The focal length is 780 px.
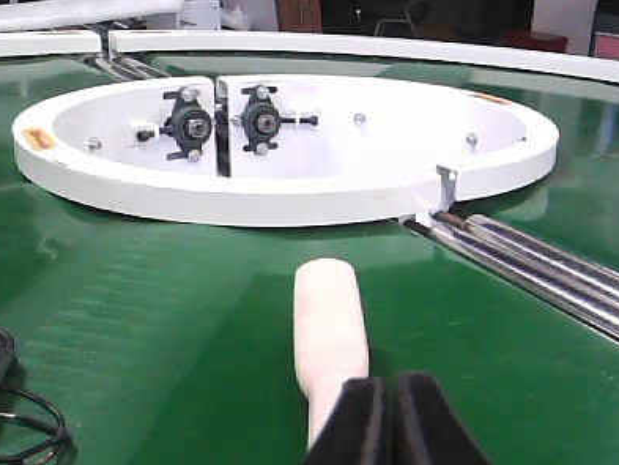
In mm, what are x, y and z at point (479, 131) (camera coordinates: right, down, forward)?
(243, -144, 1096)

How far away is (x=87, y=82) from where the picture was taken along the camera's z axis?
132.3cm

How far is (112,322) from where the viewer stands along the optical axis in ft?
1.769

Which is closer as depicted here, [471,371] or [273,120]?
[471,371]

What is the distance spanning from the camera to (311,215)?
694mm

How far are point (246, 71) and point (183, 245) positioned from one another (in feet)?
2.924

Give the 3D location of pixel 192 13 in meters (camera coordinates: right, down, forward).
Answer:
(-0.301, -0.573, 2.091)

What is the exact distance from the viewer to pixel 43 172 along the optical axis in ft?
2.517

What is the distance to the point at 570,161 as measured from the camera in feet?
3.117

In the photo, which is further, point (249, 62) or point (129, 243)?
point (249, 62)

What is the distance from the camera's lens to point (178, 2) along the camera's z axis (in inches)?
80.09

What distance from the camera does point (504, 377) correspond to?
1.553ft

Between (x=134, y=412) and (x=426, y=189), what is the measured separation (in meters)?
0.378

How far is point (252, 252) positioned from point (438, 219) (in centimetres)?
18.9

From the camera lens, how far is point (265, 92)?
119.8cm

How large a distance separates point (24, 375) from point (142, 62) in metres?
1.131

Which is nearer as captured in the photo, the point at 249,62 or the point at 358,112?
the point at 358,112

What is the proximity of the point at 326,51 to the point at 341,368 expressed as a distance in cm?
144.5

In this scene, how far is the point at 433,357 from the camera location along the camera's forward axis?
19.56 inches

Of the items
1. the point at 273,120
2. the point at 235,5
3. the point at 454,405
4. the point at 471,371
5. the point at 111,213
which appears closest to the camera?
the point at 454,405

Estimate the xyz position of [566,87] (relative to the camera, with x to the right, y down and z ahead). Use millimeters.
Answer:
(481, -273, 1430)

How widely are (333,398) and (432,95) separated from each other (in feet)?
2.921

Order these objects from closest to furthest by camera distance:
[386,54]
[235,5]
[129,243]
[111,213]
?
1. [129,243]
2. [111,213]
3. [386,54]
4. [235,5]
